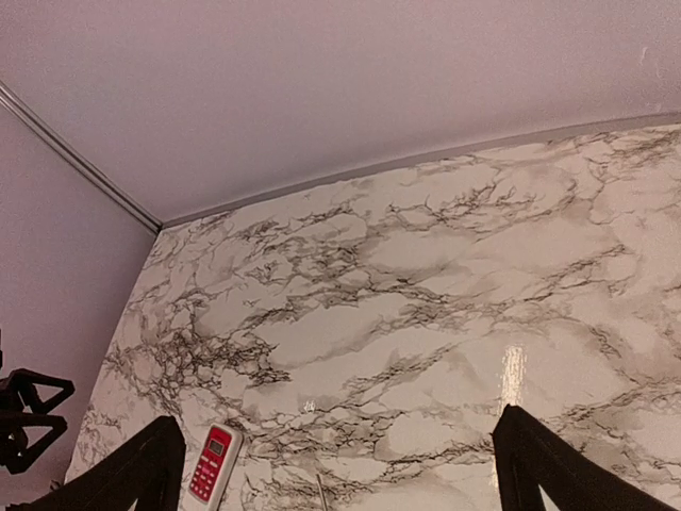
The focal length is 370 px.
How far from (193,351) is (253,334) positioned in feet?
0.426

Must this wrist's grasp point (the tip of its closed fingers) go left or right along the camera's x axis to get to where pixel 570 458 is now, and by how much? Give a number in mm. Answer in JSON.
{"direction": "right", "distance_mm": 51}

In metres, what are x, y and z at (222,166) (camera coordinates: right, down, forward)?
(-0.214, -0.169, 0.688)

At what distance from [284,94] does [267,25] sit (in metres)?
0.116

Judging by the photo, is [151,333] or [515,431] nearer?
[515,431]

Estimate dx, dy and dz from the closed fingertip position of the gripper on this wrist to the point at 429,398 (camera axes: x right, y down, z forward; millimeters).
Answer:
(92, 90, 235)

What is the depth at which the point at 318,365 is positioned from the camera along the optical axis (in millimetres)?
416

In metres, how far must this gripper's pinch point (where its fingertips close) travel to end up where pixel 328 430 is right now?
0.302

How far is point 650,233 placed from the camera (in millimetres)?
281

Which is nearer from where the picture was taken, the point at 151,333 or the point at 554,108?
the point at 554,108

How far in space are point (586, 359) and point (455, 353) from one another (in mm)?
130

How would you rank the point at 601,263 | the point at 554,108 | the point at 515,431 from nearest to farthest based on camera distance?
the point at 515,431 < the point at 601,263 < the point at 554,108

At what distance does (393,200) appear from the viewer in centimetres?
50.2

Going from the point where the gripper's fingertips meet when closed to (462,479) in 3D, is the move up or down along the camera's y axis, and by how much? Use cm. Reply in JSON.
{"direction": "down", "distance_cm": 14.9}

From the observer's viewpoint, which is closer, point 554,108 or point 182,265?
point 554,108

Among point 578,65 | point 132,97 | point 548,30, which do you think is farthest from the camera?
point 132,97

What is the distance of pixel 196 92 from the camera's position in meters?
0.538

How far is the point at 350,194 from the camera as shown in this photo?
55.8cm

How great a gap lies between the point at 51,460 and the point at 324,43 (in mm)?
1001

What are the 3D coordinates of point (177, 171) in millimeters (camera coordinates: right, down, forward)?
(-333, -174, 730)

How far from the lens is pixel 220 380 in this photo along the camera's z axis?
1.584 feet

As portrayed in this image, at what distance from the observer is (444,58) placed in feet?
1.321

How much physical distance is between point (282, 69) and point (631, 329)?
0.526 metres

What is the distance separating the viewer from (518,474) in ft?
0.261

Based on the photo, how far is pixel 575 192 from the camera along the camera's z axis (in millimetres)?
357

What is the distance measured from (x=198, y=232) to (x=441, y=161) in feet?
1.702

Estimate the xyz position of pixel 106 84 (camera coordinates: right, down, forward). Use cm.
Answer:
(-42.1, -31.4, 54.8)
